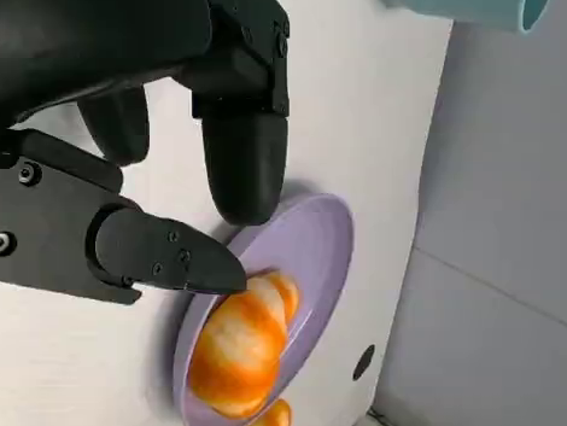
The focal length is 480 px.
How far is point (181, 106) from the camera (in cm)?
23.5
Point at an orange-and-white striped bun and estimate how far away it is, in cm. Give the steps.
Pixel: (240, 345)
Opposite edges: (219, 411), (265, 274)
Size in the image = √((265 - 219)² + (411 - 274)²) = 145 px
Real size ≈ 9.0 cm
Distance = focal length · real size / size in the image = 480 · 9.0 / 145 = 29.8 cm
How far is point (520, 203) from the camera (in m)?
0.478
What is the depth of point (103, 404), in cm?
27.2
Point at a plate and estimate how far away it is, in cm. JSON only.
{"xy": [307, 239], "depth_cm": 37.3}
